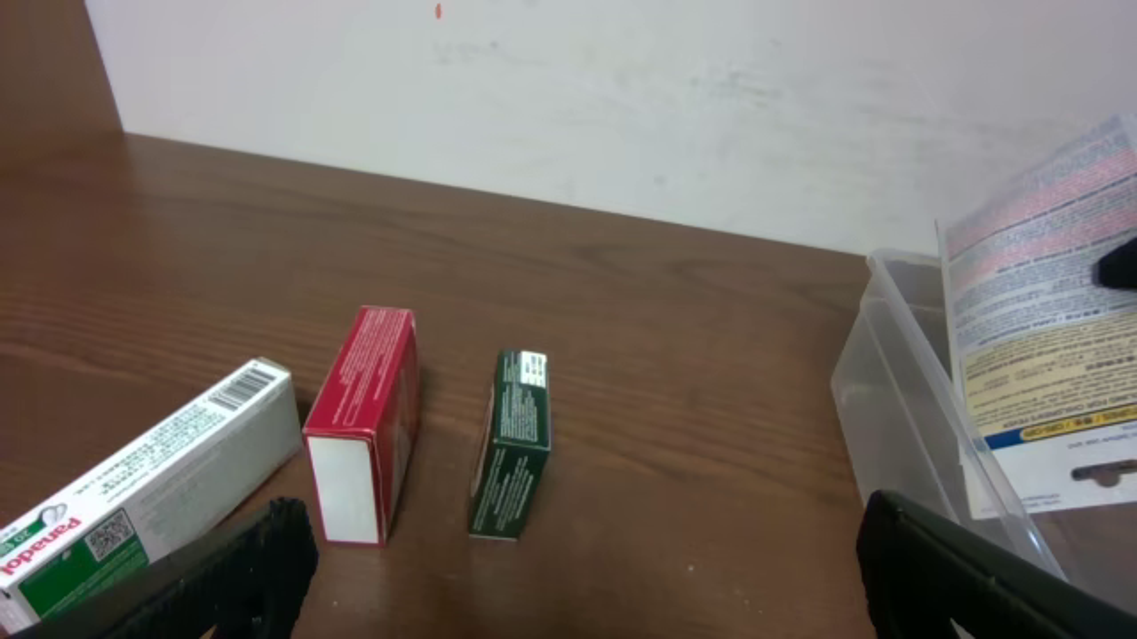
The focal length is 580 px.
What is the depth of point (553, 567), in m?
0.264
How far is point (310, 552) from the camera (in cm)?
10.0
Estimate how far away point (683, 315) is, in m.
0.460
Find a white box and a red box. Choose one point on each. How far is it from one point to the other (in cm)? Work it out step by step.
White box: at (151, 497), depth ≈ 21.7 cm
Red box: at (361, 428), depth ≈ 22.2 cm
Offset across the image ≈ 8.3 cm
Depth offset = 22.2 - 21.7 = 0.5 cm
Distance = √(offset across the image² + depth offset²) = √(8.3² + 0.5²) = 8.3 cm
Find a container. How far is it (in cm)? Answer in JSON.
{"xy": [914, 441], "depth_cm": 28.1}
